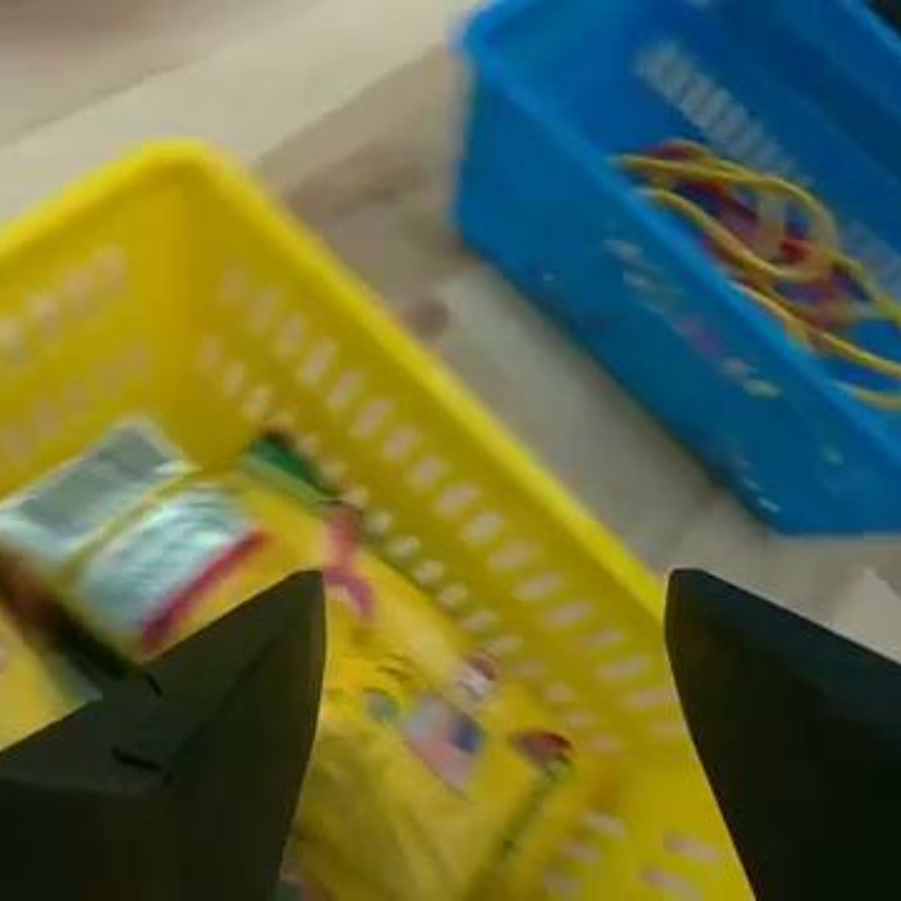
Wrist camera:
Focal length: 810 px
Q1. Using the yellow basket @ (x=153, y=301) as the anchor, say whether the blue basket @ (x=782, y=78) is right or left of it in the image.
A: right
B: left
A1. A: right

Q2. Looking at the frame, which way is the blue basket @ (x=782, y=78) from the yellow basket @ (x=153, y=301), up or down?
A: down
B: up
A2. B: up

